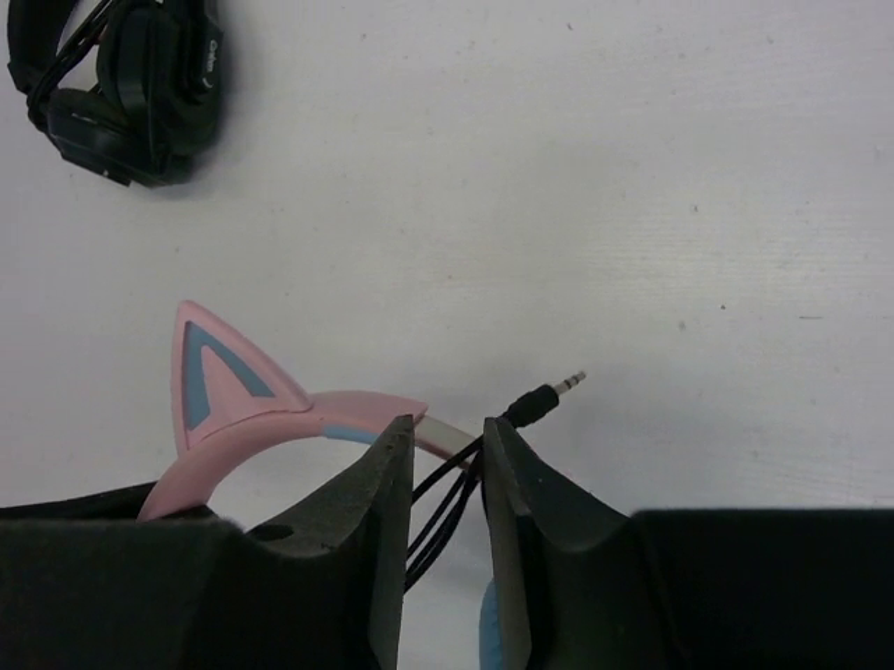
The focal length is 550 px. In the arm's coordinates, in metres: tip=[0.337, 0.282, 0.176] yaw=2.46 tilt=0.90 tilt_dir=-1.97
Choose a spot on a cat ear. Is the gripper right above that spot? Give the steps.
Cat ear: at (225, 380)
Spot straight below the gripper: (553, 380)
Error right in the picture ≈ -0.068 m
Error up in the picture ≈ 0.011 m
Picture right, in the arm's axes = (cos(yaw), sin(yaw)) = (cos(2.46), sin(2.46)) = (-0.777, 0.630)
Picture up, in the arm's axes = (-sin(yaw), cos(yaw)) = (-0.630, -0.777)
Move = error right * picture right + error up * picture up = -0.068 * (-0.777, 0.630) + 0.011 * (-0.630, -0.777) = (0.046, -0.051) m
Goal = tip + move = (0.337, 0.282) + (0.046, -0.051) = (0.383, 0.231) m
Length of the move = sqrt(0.046^2 + (-0.051)^2) = 0.069 m
Lined up (within 0.02 m)? 0.069 >= 0.02, so no
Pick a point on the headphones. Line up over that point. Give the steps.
Headphones: at (137, 129)
Spot straight below the gripper: (553, 380)
Error right in the picture ≈ -0.245 m
Error up in the picture ≈ 0.157 m
Picture right, in the arm's axes = (cos(yaw), sin(yaw)) = (cos(2.46), sin(2.46)) = (-0.777, 0.630)
Picture up, in the arm's axes = (-sin(yaw), cos(yaw)) = (-0.630, -0.777)
Move = error right * picture right + error up * picture up = -0.245 * (-0.777, 0.630) + 0.157 * (-0.630, -0.777) = (0.091, -0.276) m
Goal = tip + move = (0.337, 0.282) + (0.091, -0.276) = (0.428, 0.006) m
Length of the move = sqrt(0.091^2 + (-0.276)^2) = 0.291 m
Lined up before the move (within 0.02 m)? 0.291 >= 0.02, so no
